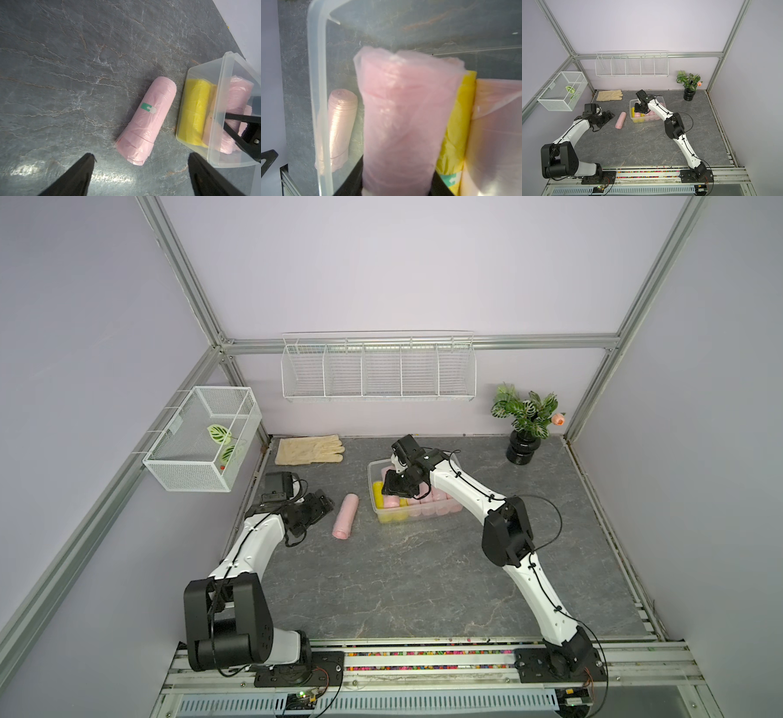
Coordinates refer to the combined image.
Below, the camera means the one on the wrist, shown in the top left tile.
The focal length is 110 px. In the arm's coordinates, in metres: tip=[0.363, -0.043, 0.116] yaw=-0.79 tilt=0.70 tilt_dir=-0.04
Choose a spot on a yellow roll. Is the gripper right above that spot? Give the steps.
Yellow roll: at (194, 111)
Where the gripper would land: (106, 128)
Error right in the image ≈ 0.171 m
Error up in the image ≈ 0.018 m
Image right, in the arm's axes = (cos(yaw), sin(yaw)) = (cos(-0.79), sin(-0.79)) = (0.704, -0.710)
Image up, in the arm's axes = (-sin(yaw), cos(yaw)) = (0.710, 0.704)
Move = error right × image right + error up × image up = 0.171 × (0.704, -0.710) + 0.018 × (0.710, 0.704) = (0.133, -0.109) m
Goal = tip + move = (0.363, -0.043) + (0.133, -0.109) = (0.496, -0.152) m
Length of the move = √(0.133² + (-0.109)²) = 0.172 m
Lined up (within 0.02 m)? 0.172 ≥ 0.02, so no
